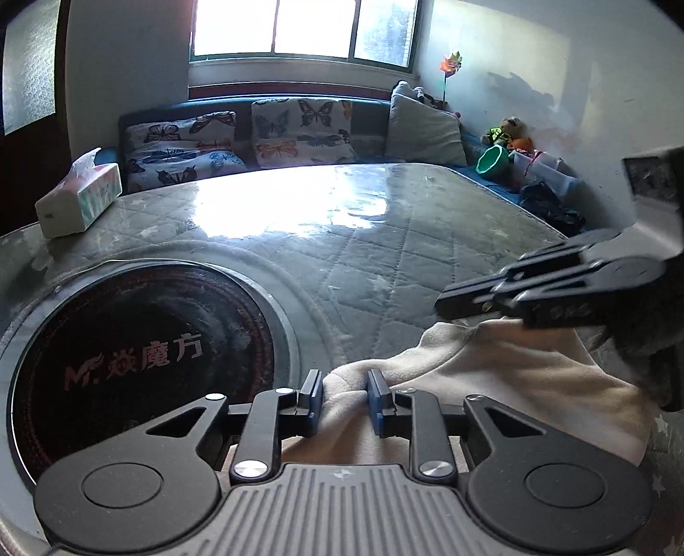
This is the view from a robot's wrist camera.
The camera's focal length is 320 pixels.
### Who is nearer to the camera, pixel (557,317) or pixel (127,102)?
pixel (557,317)

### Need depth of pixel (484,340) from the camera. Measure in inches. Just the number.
7.3

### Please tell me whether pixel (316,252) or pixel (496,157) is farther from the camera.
pixel (496,157)

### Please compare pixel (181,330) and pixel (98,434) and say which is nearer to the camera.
pixel (98,434)

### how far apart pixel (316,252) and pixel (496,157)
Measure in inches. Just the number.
78.4

